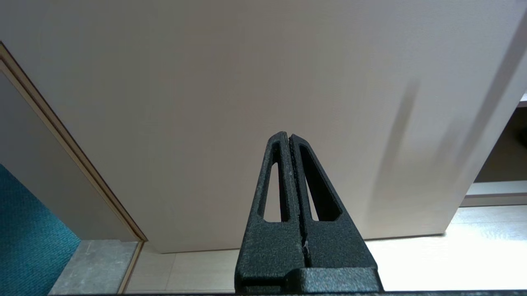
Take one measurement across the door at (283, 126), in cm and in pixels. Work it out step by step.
Real size: about 94.1 cm
Endpoints: (65, 126), (504, 126)
Size in the image = 504 - 65 = 439 px
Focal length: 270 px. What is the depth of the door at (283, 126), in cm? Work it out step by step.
Distance from the camera = focal length * real size / size in the image = 270 * 94.1 / 439 = 57.9 cm
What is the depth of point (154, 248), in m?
0.883
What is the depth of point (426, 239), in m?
0.840
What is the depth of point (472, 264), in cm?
77.0
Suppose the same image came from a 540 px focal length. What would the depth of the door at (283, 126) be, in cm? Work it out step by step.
Distance from the camera = focal length * real size / size in the image = 540 * 94.1 / 439 = 115.7 cm
